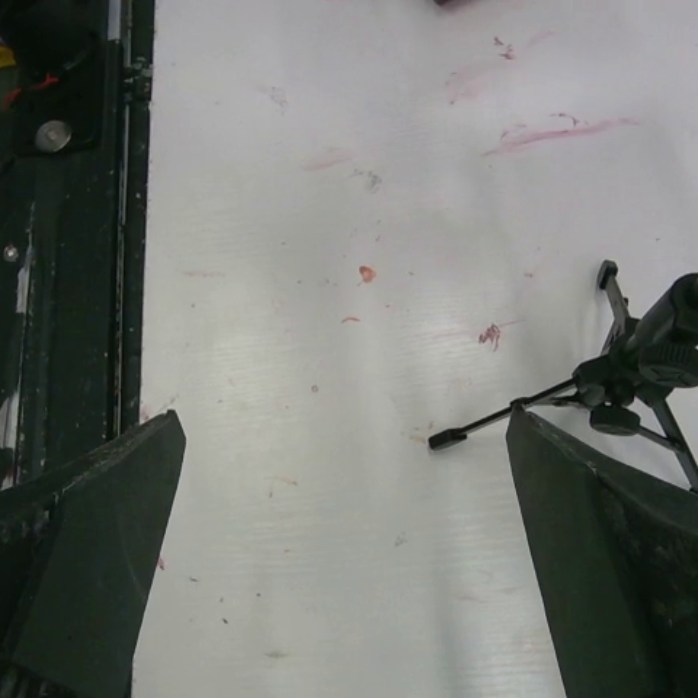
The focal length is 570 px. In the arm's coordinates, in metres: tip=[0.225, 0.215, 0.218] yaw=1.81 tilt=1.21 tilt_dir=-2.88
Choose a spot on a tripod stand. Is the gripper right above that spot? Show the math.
Tripod stand: at (649, 356)
Spot straight below the gripper: (383, 498)
Offset right in the picture ≈ 0.101 m
Offset up in the picture ≈ 0.031 m
Picture right, in the arm's axes = (cos(yaw), sin(yaw)) = (cos(1.81), sin(1.81)) = (-0.237, 0.972)
Picture up, in the arm's axes = (-sin(yaw), cos(yaw)) = (-0.972, -0.237)
Move = offset right × picture right + offset up × picture up = 0.101 × (-0.237, 0.972) + 0.031 × (-0.972, -0.237) = (-0.054, 0.091) m
New position = tip + move = (0.225, 0.215) + (-0.054, 0.091) = (0.171, 0.306) m
Length of the move = √((-0.054)² + 0.091²) = 0.106 m
Lined up (within 0.02 m)? 0.106 ≥ 0.02, so no
